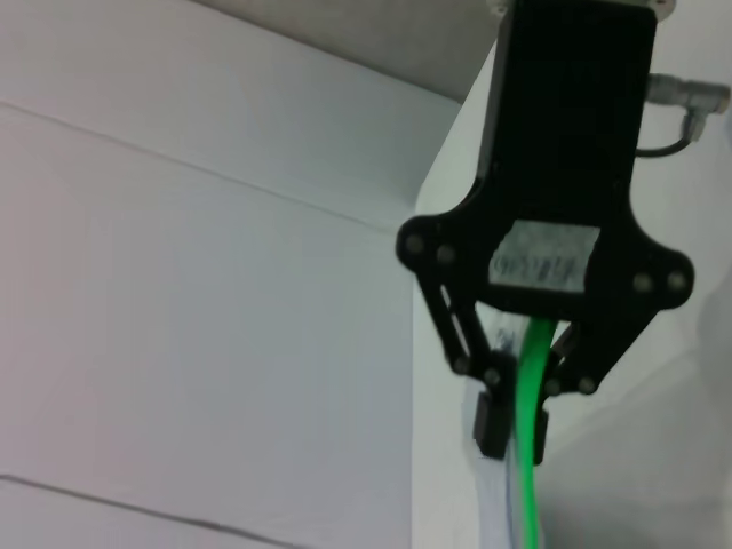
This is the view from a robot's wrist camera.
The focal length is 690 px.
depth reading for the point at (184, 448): 553 mm
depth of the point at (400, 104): 1073 mm
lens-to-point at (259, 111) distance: 931 mm
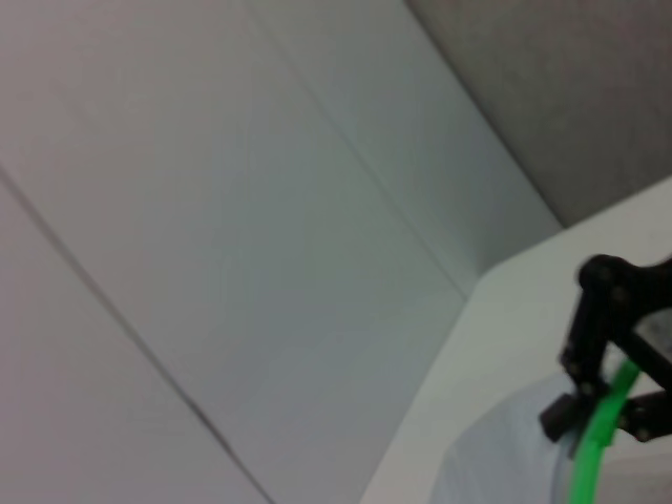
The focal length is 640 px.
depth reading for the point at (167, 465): 476 mm
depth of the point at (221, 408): 524 mm
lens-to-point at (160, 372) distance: 505 mm
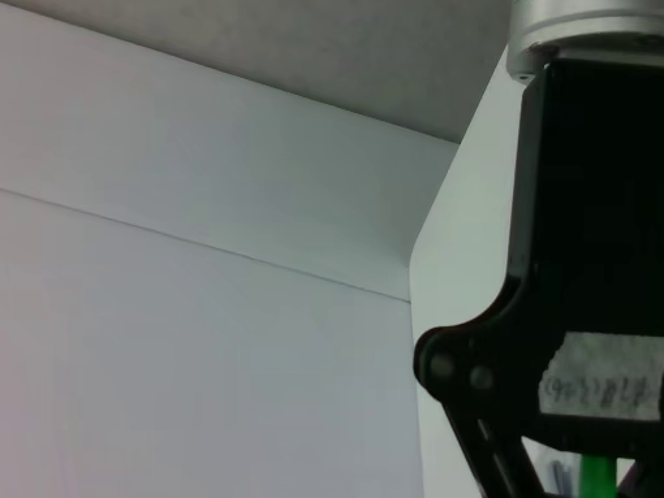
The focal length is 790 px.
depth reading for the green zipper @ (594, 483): 140 mm
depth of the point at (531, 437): 138 mm
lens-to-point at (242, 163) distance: 953 mm
